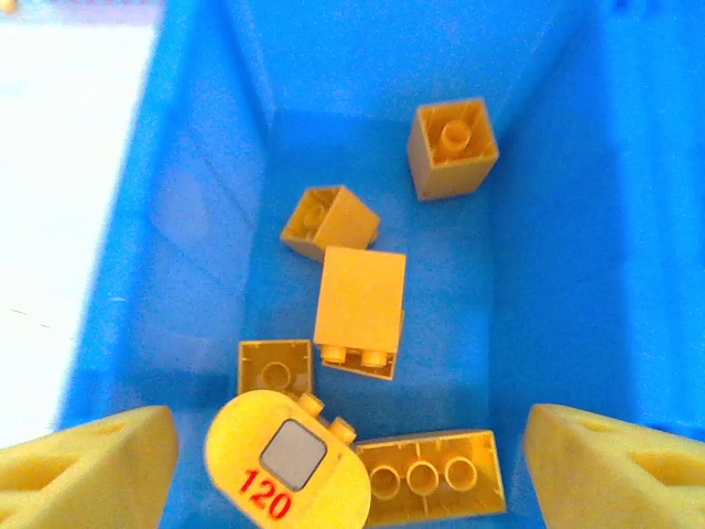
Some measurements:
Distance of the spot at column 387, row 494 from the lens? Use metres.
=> 0.174 meters.
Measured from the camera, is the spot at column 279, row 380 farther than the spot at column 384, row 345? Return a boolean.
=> True
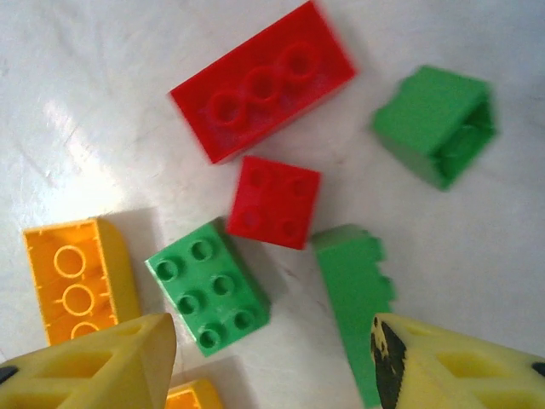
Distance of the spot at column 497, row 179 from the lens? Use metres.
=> 0.143 meters.
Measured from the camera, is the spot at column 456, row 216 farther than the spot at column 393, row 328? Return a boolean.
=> True
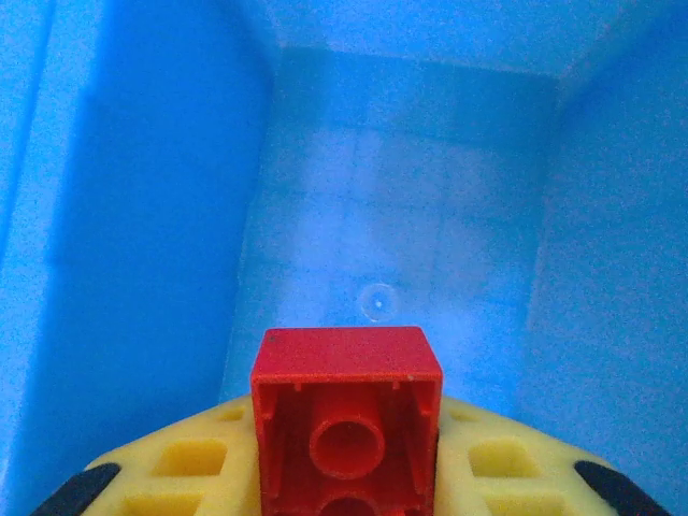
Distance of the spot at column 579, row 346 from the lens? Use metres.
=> 0.135 meters.
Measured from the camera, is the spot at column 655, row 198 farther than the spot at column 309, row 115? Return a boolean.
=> False
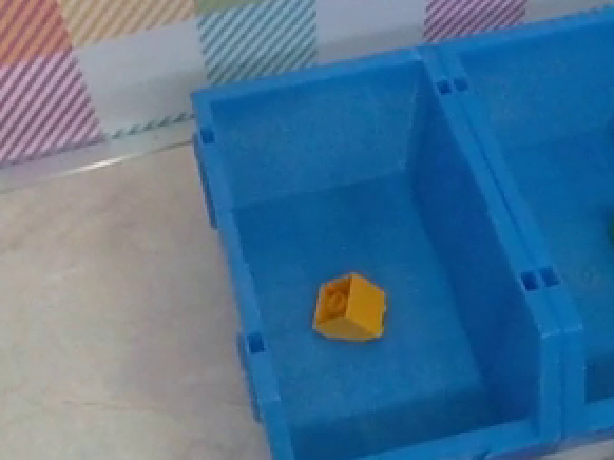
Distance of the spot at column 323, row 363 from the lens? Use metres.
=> 0.522 meters.
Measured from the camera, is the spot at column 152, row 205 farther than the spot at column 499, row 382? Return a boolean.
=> True
